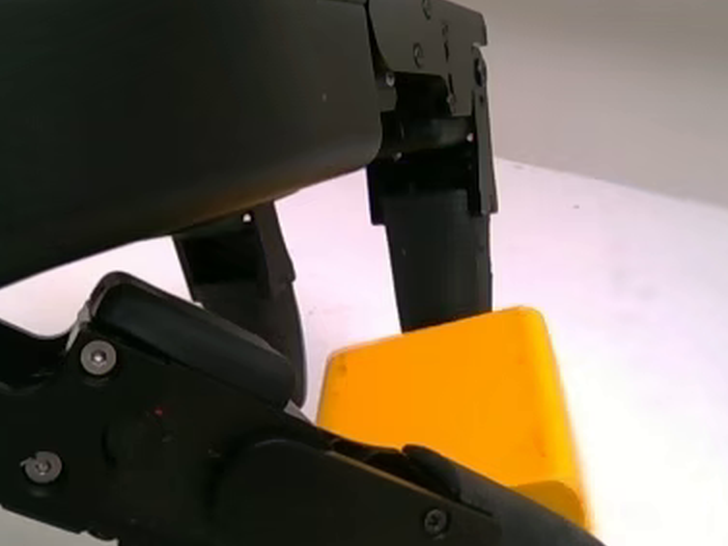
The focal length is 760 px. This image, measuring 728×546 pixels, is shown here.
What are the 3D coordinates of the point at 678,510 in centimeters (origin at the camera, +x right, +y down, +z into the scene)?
(9.4, 7.1, 22.8)

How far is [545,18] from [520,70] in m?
0.038

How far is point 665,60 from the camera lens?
52.3cm

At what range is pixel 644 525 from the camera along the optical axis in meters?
0.220

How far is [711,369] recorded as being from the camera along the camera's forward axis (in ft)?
0.977

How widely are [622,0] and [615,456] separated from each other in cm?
36.3

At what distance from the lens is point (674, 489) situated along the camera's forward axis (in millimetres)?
235

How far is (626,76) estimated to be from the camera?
1.751 feet

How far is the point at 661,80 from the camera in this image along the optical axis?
530 millimetres

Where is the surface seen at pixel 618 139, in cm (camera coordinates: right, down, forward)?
(18.1, -9.4, 56.1)

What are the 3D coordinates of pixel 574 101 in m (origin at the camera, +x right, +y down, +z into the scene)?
(0.148, -0.120, 0.554)

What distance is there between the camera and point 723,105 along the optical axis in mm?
528

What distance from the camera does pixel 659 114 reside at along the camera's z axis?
0.543 m

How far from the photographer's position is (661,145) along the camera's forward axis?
21.89 inches
